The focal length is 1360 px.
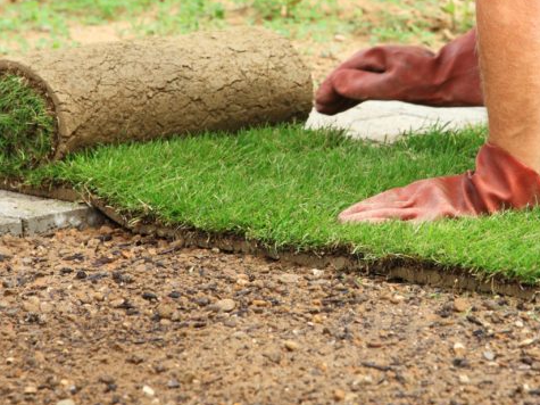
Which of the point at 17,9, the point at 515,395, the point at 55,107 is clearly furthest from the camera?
the point at 17,9

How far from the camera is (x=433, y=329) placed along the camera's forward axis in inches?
94.1

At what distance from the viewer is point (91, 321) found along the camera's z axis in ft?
8.24

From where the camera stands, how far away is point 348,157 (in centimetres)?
349

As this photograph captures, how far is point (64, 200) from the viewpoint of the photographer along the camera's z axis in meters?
3.31

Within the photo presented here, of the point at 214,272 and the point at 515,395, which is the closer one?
the point at 515,395

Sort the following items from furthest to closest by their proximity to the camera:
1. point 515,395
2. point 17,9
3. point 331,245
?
point 17,9, point 331,245, point 515,395

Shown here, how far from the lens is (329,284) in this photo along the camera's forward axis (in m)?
2.66

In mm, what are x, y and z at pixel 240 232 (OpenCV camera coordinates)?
(-62, 64, 2889)

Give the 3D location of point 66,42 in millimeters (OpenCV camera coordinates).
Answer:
(-781, -615, 5279)

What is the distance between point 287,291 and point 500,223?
484 mm

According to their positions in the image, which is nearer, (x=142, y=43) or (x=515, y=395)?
(x=515, y=395)

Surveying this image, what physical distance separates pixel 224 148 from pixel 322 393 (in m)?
1.53

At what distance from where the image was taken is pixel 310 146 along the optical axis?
12.1 feet

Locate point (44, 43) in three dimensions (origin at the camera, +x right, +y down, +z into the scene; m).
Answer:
(-0.86, -0.61, 5.27)

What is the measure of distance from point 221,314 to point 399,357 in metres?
0.40

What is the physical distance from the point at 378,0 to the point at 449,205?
3.49 metres

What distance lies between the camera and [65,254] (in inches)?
117

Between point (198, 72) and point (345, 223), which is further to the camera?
point (198, 72)

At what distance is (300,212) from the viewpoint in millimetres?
2937

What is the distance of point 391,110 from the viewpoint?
175 inches

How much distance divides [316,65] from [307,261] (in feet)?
7.93

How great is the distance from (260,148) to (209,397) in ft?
5.05
